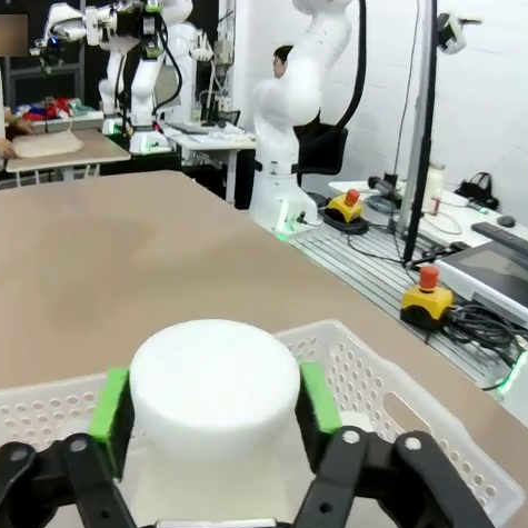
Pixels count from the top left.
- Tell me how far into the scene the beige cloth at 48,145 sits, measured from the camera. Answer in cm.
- around 207.3 cm
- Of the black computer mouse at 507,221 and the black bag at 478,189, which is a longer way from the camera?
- the black bag
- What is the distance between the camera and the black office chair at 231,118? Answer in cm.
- around 455.1 cm
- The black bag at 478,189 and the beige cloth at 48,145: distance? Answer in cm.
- around 262.9 cm
